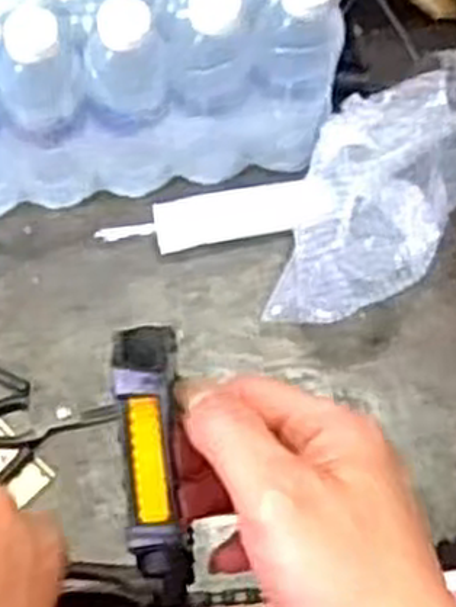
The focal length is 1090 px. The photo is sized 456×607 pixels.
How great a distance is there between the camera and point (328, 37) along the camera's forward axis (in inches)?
29.75

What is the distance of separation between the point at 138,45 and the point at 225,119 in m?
0.10

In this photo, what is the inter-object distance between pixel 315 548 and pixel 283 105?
20.91 inches

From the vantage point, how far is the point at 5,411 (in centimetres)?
82.6

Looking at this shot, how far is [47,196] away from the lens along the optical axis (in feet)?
2.94

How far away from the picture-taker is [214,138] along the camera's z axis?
2.775 feet

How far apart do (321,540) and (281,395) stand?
0.07 metres

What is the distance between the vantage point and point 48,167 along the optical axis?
32.11 inches

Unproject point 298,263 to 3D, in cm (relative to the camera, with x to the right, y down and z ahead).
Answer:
(5.5, -3.1, 85.0)

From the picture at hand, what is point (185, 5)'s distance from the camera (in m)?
0.72

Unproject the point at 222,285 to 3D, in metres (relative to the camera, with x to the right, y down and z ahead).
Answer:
(-0.004, -0.014, 0.880)

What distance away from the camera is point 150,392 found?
376 millimetres

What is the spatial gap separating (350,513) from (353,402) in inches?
20.31

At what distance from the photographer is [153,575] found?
40.8 cm

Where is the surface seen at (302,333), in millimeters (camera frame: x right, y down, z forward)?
(60, 24, 868)

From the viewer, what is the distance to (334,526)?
33.3 cm
